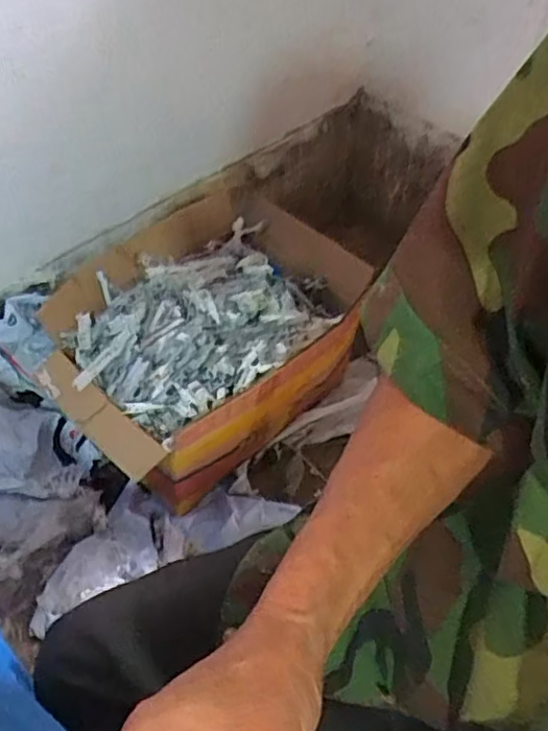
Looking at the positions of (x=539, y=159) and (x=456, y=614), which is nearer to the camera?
(x=539, y=159)

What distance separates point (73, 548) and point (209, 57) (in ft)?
3.051

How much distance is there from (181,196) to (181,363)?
0.343 m

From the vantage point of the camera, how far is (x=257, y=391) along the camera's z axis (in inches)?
37.07

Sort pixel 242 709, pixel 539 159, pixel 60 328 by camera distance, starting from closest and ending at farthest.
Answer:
pixel 242 709, pixel 539 159, pixel 60 328

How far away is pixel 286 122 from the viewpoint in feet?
4.251

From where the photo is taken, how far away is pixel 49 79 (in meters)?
1.036

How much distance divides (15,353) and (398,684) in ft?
2.680

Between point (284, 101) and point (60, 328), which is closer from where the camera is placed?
point (60, 328)

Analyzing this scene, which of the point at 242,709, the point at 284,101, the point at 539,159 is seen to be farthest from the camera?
the point at 284,101

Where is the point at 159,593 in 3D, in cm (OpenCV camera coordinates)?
(-9.7, 19.2, 51.8)

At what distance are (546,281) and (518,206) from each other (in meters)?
0.048

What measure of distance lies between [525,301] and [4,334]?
0.859 metres

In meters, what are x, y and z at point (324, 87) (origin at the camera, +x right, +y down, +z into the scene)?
(0.085, -0.508, 1.315)

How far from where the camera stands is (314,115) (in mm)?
1333

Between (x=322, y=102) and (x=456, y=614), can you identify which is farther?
(x=322, y=102)

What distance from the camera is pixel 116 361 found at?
3.252 ft

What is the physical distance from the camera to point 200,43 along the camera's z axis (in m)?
1.263

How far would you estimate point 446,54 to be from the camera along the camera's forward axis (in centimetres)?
120.0

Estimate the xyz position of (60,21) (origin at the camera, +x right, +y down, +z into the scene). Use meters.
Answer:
(-0.311, -0.480, 0.978)

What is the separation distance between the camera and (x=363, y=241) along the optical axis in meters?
1.445

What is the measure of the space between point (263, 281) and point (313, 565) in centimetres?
84.5

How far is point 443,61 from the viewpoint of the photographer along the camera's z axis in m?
1.212
